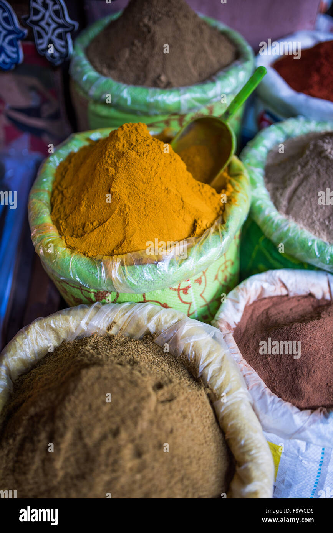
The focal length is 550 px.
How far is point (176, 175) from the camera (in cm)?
94.5
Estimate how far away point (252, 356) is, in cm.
91.5
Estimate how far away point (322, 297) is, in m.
1.01
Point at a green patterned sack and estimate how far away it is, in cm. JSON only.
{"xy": [140, 267], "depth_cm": 86.8}
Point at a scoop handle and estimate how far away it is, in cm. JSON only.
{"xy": [244, 93], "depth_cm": 104.0}
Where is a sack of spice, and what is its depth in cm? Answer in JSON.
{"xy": [137, 222], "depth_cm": 90.2}
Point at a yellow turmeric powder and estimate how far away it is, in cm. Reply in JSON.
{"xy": [129, 195], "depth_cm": 90.7}
